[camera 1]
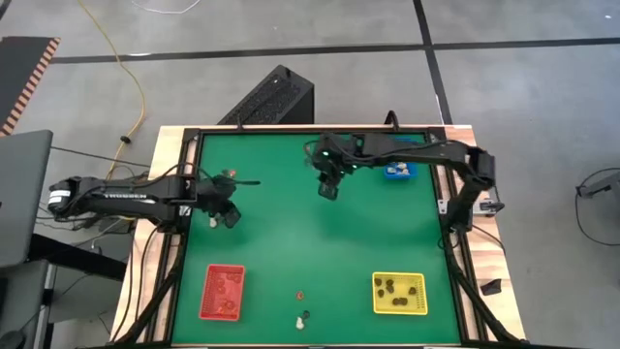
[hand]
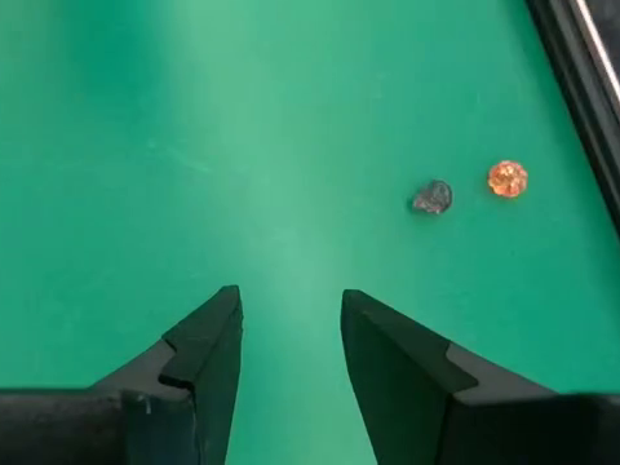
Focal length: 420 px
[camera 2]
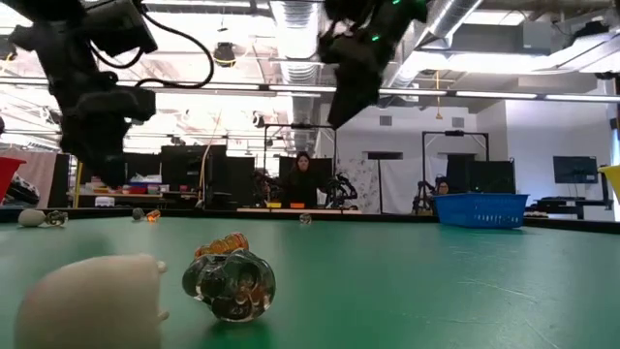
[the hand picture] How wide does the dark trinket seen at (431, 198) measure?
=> About 25 mm
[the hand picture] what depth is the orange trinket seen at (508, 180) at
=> About 281 mm
